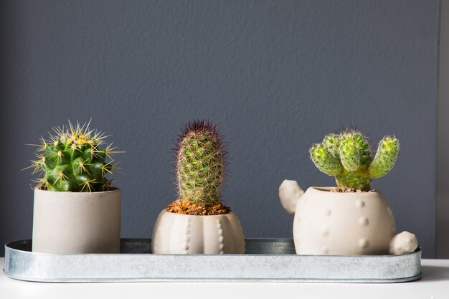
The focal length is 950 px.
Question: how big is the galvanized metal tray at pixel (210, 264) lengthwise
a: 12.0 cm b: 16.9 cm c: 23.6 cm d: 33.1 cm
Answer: d: 33.1 cm

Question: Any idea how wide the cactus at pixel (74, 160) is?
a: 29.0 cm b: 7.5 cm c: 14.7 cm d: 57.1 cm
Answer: b: 7.5 cm

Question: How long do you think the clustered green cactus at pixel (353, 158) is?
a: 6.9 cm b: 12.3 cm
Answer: a: 6.9 cm

